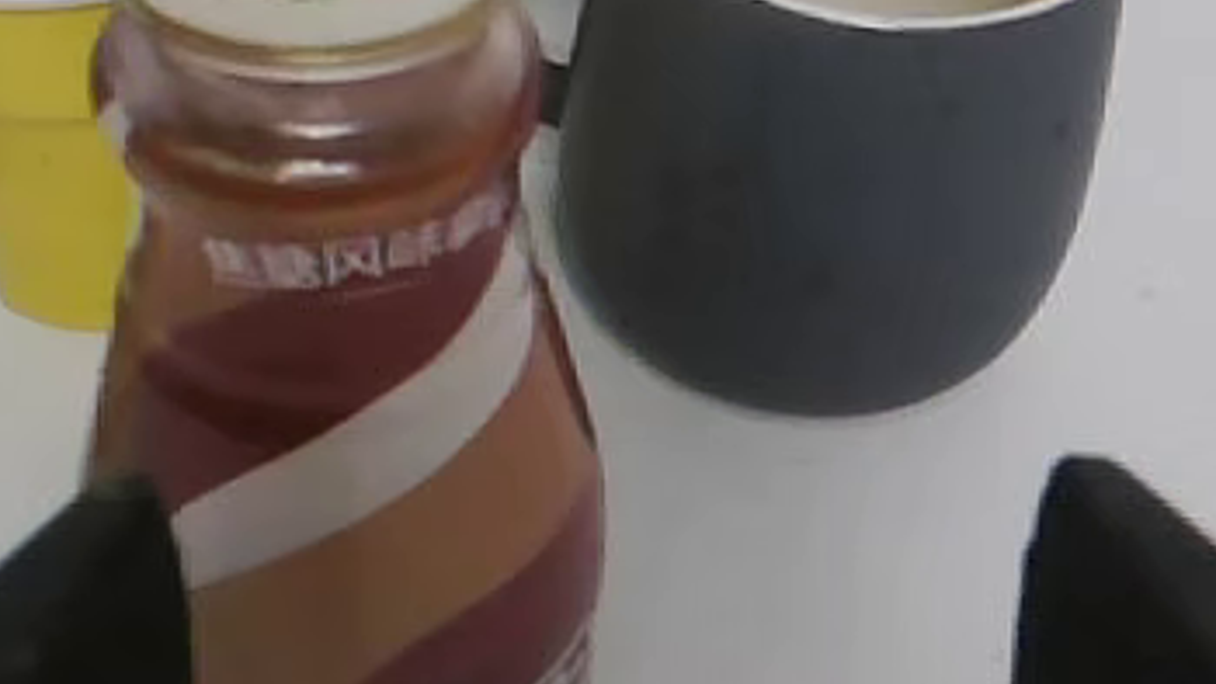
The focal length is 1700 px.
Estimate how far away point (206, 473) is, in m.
0.151
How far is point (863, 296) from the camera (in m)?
0.261
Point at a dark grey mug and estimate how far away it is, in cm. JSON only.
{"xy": [852, 19], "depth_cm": 23.0}
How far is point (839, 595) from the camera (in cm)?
26.2
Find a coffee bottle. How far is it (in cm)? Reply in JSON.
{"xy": [342, 394], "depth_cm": 14.5}
